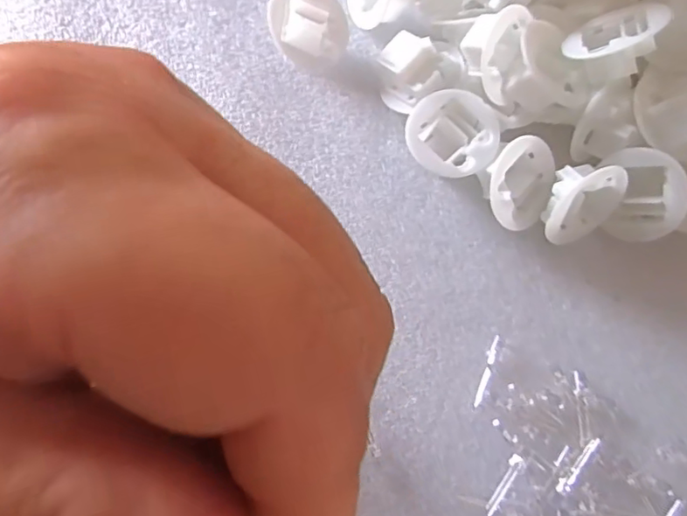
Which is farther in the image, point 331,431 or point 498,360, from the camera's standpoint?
point 498,360

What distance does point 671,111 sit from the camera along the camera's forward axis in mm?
192

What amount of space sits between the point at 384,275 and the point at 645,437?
0.102 metres

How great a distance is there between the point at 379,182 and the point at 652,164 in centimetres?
9.5

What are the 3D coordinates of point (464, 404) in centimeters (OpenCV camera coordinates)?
(4.1, 4.9, 19.3)

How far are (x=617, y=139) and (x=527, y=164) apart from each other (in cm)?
3.1

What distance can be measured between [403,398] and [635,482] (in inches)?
3.10

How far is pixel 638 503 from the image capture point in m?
0.184

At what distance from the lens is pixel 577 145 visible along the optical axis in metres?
0.211

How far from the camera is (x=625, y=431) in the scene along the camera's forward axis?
192mm

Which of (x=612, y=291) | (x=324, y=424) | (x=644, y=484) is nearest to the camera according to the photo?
(x=324, y=424)

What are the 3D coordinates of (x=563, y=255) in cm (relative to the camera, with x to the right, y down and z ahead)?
(8.0, -0.1, 21.1)

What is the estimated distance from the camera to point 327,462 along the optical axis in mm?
65

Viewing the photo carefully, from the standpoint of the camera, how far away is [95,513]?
6.7 centimetres

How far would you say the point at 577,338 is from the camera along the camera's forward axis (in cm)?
20.2

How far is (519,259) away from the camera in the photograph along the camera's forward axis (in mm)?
210

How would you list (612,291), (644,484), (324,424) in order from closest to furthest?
(324,424)
(644,484)
(612,291)

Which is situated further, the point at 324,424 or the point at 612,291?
the point at 612,291

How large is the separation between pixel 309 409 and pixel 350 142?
0.172 metres

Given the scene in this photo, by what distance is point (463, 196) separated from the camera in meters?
0.218

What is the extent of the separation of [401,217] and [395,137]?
1.32 inches

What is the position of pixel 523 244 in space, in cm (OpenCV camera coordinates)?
(6.6, -0.5, 21.2)

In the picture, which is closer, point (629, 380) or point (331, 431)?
point (331, 431)
